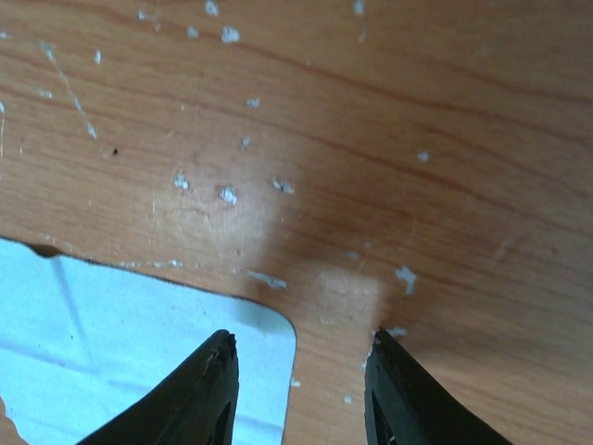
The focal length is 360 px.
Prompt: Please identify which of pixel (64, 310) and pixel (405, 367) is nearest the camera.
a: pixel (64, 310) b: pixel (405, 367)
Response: b

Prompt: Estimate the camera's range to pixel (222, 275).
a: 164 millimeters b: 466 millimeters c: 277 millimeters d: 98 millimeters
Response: d

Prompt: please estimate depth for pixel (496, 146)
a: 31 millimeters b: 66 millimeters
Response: b

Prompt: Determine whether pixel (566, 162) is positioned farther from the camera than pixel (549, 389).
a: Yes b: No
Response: b

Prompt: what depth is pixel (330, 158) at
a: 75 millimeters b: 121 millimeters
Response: a

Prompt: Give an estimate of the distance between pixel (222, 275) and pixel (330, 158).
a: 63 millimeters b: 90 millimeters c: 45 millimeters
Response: c

